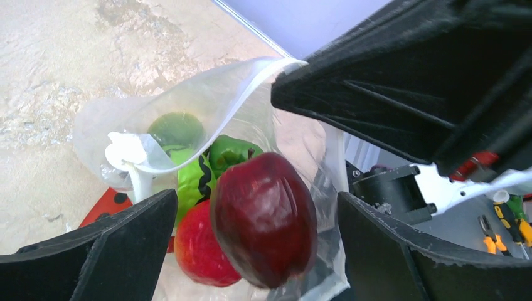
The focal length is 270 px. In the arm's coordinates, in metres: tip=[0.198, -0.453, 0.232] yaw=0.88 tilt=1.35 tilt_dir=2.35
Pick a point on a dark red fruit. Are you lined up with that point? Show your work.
Dark red fruit: pixel (263, 219)
Spot straight below the gripper: (256, 196)
Error right in the picture ≈ -0.002 m
Error up in the picture ≈ -0.017 m
Picture right, in the arm's axes = (cos(yaw), sin(yaw)) = (cos(0.88), sin(0.88)) = (0.637, 0.771)
Picture up, in the arm's axes = (-sin(yaw), cos(yaw)) = (-0.771, 0.637)
Move = error right × picture right + error up × picture up = -0.002 × (0.637, 0.771) + (-0.017) × (-0.771, 0.637) = (0.012, -0.012) m
Target = tip + move = (0.198, -0.453) + (0.012, -0.012) = (0.210, -0.465) m
Length of the move = √(0.012² + (-0.012)²) = 0.017 m
Lined up (within 0.02 m)? 0.017 < 0.02, so yes
